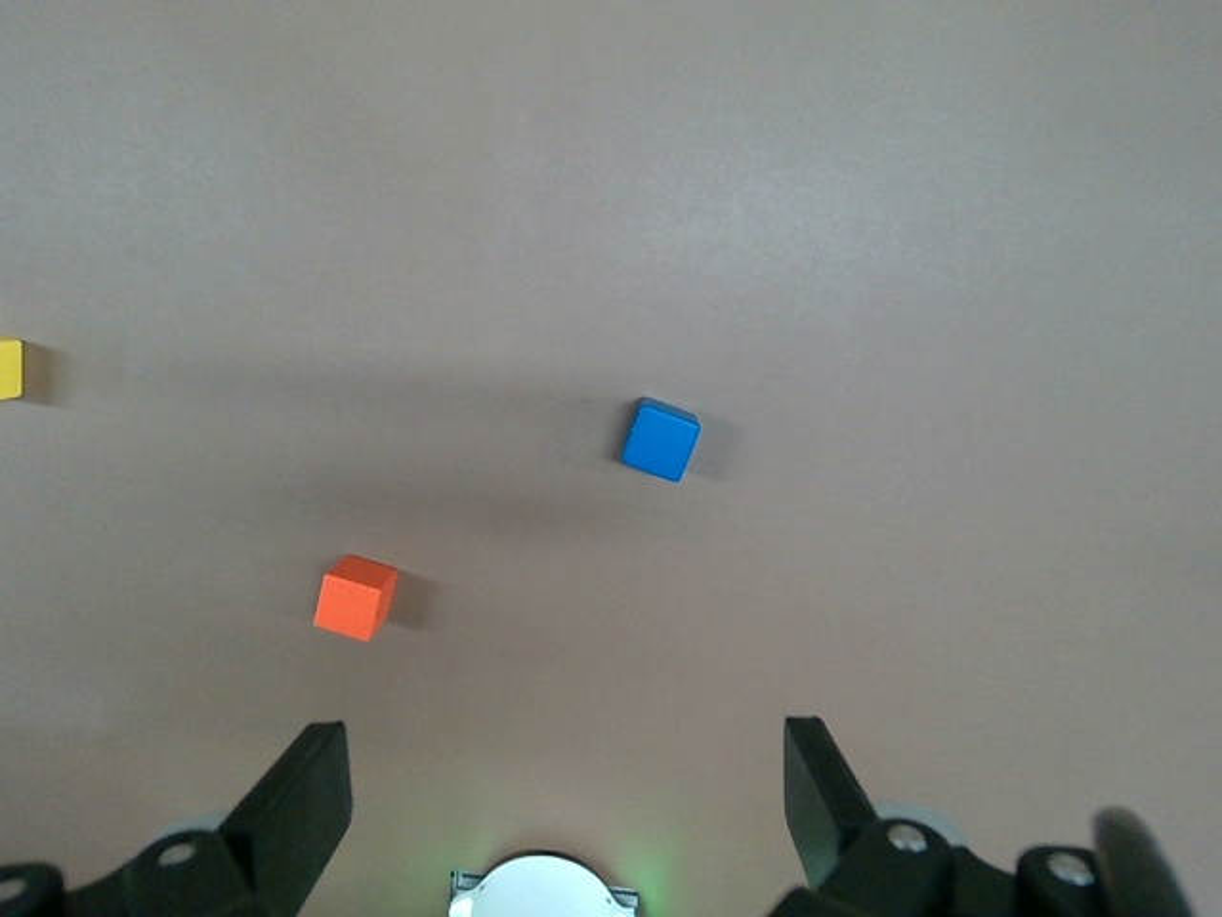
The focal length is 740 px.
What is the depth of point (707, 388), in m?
0.615
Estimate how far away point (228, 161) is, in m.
0.585
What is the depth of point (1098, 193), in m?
0.569
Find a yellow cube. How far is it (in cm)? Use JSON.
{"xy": [10, 367], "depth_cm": 61.6}
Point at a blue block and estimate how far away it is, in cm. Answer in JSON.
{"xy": [661, 440], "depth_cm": 57.7}
